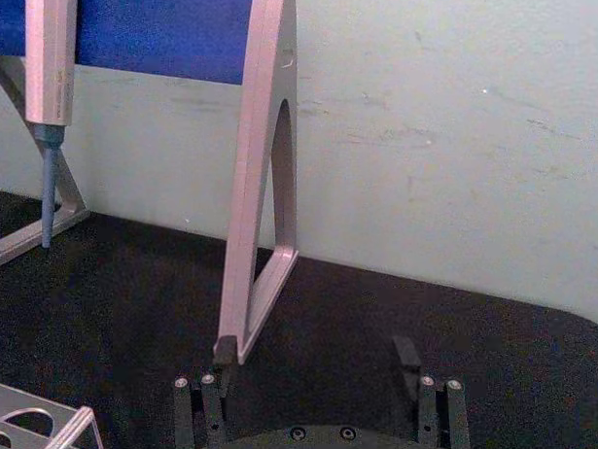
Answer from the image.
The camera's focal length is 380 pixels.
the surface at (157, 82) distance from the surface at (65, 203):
198 millimetres
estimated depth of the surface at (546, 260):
390 millimetres
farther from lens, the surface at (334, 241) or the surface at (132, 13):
the surface at (334, 241)
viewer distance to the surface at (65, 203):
475 millimetres
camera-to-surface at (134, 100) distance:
429 millimetres
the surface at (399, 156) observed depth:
381 millimetres
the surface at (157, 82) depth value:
414 millimetres
